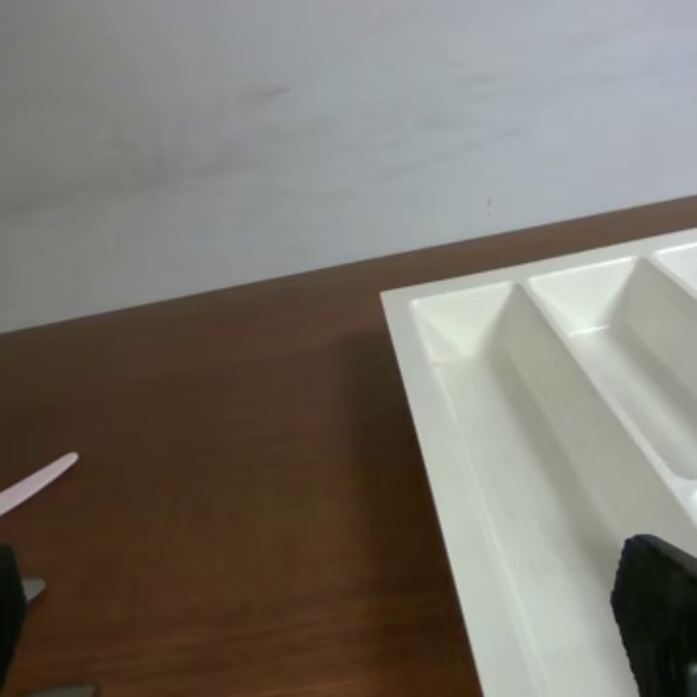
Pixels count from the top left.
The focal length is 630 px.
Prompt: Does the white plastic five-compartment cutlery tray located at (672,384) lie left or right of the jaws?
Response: Looks like right.

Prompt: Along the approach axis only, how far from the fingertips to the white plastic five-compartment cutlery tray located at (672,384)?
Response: Something like 249 millimetres.

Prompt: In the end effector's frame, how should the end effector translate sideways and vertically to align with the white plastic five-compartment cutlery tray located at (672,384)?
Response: It's 204 millimetres right and 107 millimetres down in the gripper's frame.

